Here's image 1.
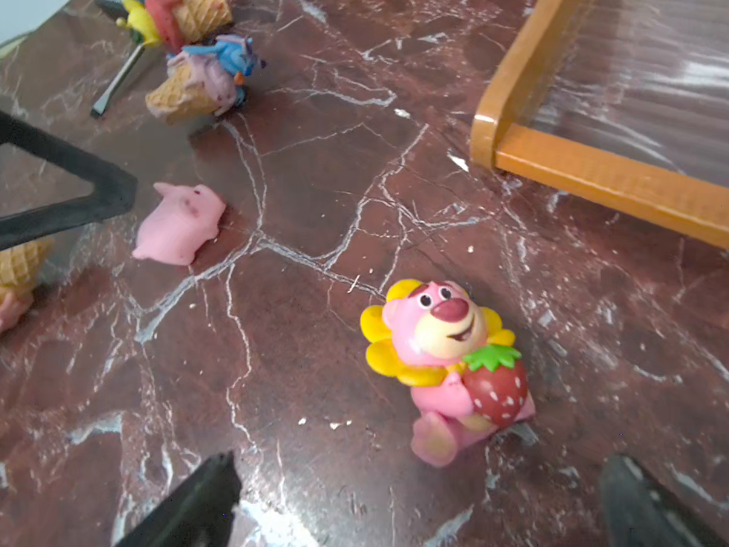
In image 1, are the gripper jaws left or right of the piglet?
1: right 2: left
1
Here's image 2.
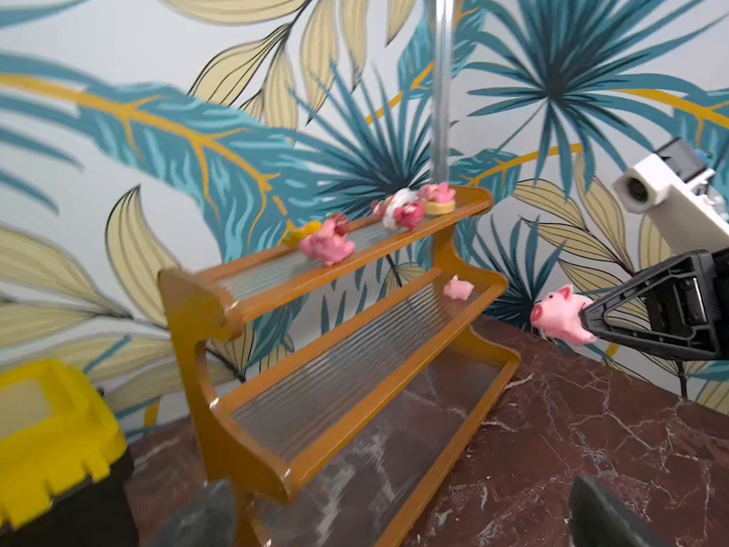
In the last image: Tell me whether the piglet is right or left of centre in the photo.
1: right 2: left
1
